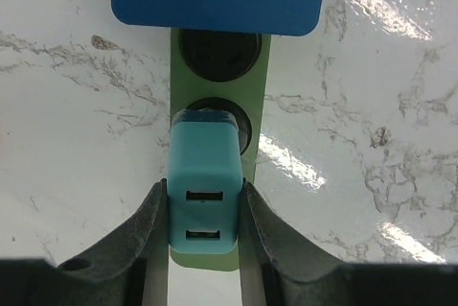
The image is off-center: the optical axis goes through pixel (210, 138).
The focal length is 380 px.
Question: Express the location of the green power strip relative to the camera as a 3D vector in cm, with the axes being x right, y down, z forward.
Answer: (-1.0, -2.3, 17.9)

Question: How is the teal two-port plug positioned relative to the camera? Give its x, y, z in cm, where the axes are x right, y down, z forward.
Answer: (-0.2, 1.1, 12.5)

